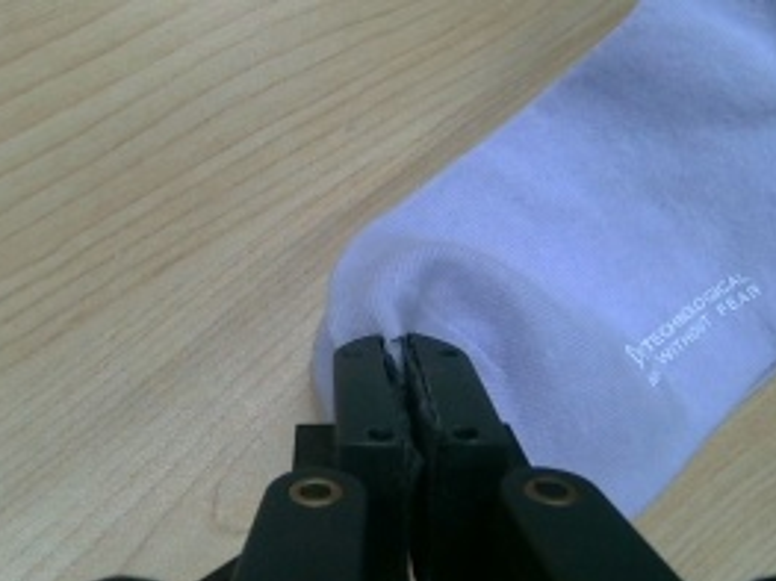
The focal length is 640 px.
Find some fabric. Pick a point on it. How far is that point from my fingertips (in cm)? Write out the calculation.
Where the fingertips would meet: pixel (382, 396), depth ≈ 11.4 cm
Fabric: pixel (697, 210), depth ≈ 16.0 cm
Forward = object depth − fingertip depth = 16.0 − 11.4 = 4.6 cm
Right of the fingertips ≈ 8.3 cm
Down from the fingertips ≈ -4.4 cm
Total distance = √(forward² + right² + down²) = √(4.6² + 8.3² + (-4.4)²) = 10.5 cm
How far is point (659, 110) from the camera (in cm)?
16.1
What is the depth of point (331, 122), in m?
0.173
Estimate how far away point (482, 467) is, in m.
0.077
